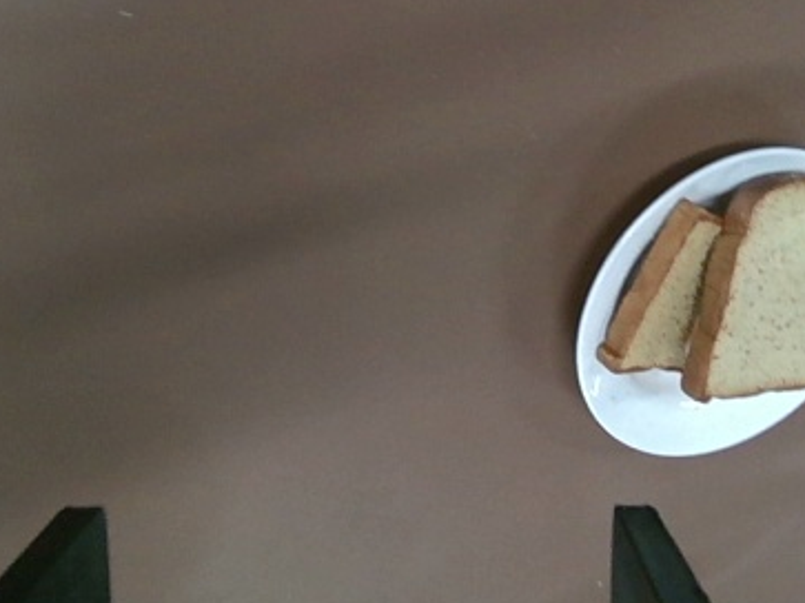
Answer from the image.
Question: What is the distance that the fingertips are from the smaller bread slice seen at <648, 329> (centimeters)? Leave out the unit.
Answer: 38

Question: What is the distance that the fingertips are from the plate seen at <644, 411> (centimeters)? Leave out the unit.
Answer: 45

